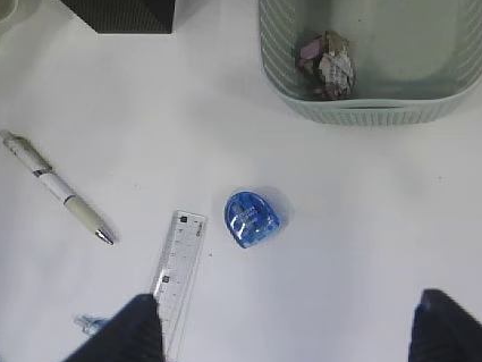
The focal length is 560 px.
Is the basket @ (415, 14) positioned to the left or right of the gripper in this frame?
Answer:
right
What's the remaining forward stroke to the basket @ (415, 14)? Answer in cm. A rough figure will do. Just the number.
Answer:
36
